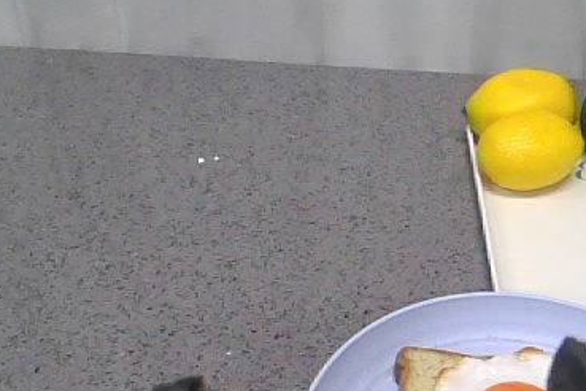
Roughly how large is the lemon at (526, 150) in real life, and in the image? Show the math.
True size ≈ 7.8 cm
Edge pixels: (477, 150), (583, 150)
Apparent size = 583 - 477 = 106 px
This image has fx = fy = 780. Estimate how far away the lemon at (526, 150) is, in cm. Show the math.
Distance from the camera = focal length · true size / apparent size = 780 · 7.8 / 106 = 57.4 cm
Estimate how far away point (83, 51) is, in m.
0.727
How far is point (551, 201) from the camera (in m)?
0.579
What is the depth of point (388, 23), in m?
0.717
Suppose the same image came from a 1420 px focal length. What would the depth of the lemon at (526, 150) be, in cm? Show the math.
Distance from the camera = focal length · true size / apparent size = 1420 · 7.8 / 106 = 104.5 cm
